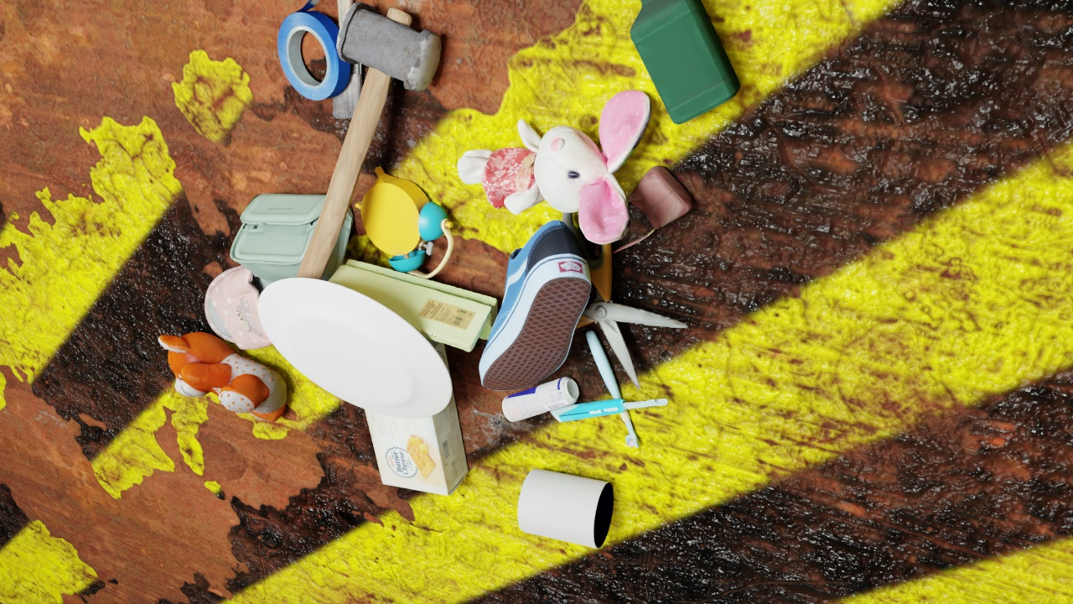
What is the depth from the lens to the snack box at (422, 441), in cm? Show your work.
Edges: (373, 447), (464, 447)
Real size across the line of sight ≈ 11.7 cm
Apparent size = 464 - 373 = 91 px
Focal length ≈ 770 px
Distance from the camera = focal length * real size / apparent size = 770 * 11.7 / 91 = 99.0 cm
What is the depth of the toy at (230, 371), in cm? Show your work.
Edges: (159, 343), (287, 386)
Real size across the line of sight ≈ 18.6 cm
Apparent size = sqrt((287 - 159)^2 + (386 - 343)^2) = 135 px
Distance from the camera = focal length * real size / apparent size = 770 * 18.6 / 135 = 106.1 cm
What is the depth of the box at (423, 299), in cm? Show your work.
Edges: (330, 278), (490, 328)
Real size across the line of sight ≈ 19.0 cm
Apparent size = sqrt((490 - 330)^2 + (328 - 278)^2) = 168 px
Distance from the camera = focal length * real size / apparent size = 770 * 19.0 / 168 = 87.1 cm
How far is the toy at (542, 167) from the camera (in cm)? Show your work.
Edges: (457, 160), (625, 160)
Real size across the line of sight ≈ 16.3 cm
Apparent size = 625 - 457 = 168 px
Distance from the camera = focal length * real size / apparent size = 770 * 16.3 / 168 = 74.7 cm
